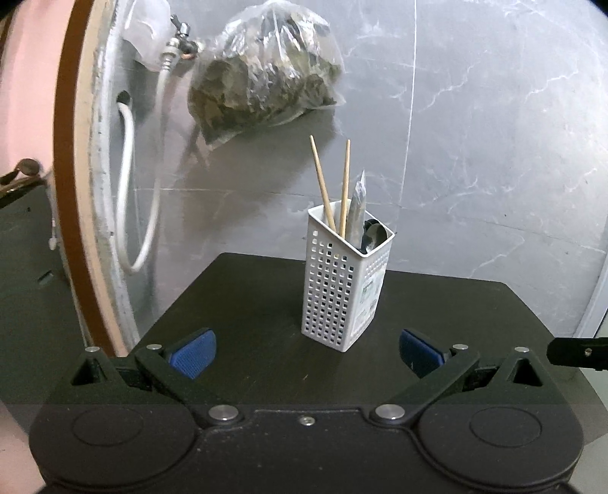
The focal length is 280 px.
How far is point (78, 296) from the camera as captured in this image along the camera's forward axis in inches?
22.47

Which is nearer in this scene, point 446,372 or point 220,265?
point 446,372

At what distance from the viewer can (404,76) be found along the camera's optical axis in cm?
45.1

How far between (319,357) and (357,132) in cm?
41.5

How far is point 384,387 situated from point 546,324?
2.388 ft

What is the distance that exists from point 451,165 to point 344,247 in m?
0.376

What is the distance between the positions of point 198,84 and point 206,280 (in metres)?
0.344

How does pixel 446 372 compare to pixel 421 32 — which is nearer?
pixel 446 372

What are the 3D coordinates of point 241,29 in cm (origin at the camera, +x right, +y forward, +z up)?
(-10.1, 32.1, 35.8)

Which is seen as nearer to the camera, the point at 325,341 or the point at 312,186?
the point at 325,341

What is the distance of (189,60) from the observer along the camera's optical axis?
459 mm

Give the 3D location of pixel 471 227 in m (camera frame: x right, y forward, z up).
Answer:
(0.368, 0.557, 0.078)

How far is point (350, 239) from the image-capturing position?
0.359 metres

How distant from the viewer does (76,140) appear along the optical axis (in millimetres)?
411

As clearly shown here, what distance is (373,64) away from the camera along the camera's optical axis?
44.8 centimetres

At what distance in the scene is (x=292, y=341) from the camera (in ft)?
1.236

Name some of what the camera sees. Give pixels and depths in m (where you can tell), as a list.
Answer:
- white perforated utensil holder [344, 289]: 0.326 m
- white hose [123, 190]: 0.411 m
- clear bag [262, 72]

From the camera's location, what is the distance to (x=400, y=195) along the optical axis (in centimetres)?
55.1
